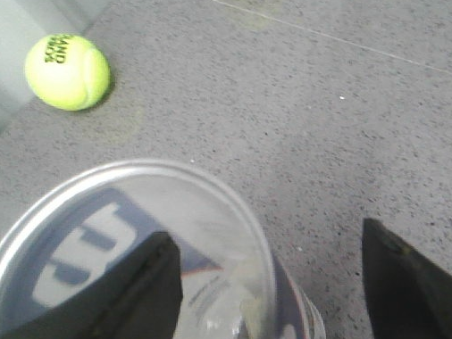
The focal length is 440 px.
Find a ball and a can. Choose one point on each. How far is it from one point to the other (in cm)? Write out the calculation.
Ball: at (66, 70), depth ~ 37.2 cm
Can: at (246, 318), depth ~ 12.2 cm
Offset across the image ~ 20.4 cm
Depth offset = 37.2 - 12.2 = 25.0 cm
Distance = sqrt(offset across the image**2 + depth offset**2) = sqrt(20.4**2 + 25.0**2) = 32.3 cm
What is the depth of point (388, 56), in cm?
36.3
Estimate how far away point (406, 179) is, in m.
0.314
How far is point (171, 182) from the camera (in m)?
0.128
